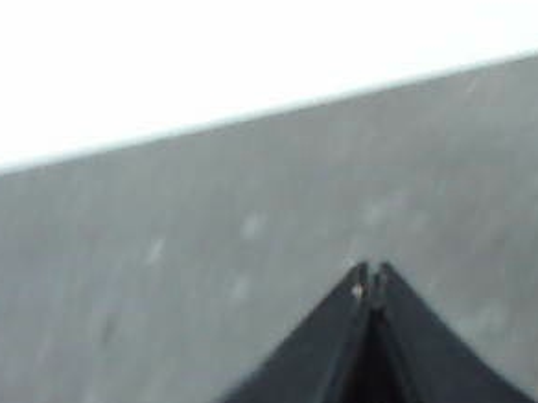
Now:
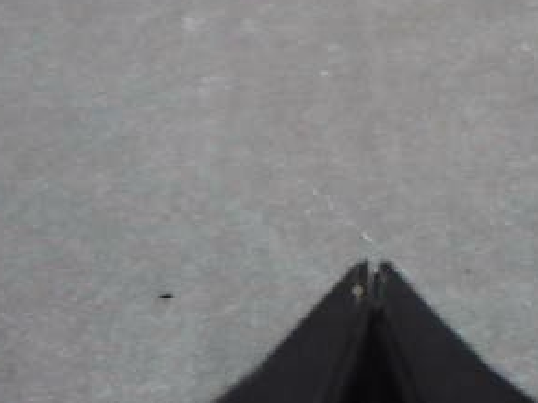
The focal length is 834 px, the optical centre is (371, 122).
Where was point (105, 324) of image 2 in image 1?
out of view
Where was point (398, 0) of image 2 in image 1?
hidden
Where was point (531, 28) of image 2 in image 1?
hidden
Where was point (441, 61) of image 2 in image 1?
out of view
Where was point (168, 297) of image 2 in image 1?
out of view
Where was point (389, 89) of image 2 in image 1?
out of view
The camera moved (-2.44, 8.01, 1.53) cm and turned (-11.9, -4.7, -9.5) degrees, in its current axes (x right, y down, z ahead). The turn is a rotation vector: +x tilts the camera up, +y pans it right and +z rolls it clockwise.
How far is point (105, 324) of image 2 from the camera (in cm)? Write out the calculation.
In image 1: out of view, so can't triangulate
Depth by eye ≈ 26.4 cm
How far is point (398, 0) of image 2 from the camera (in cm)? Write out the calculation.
In image 1: hidden, so can't triangulate
Depth by eye ≈ 44.7 cm
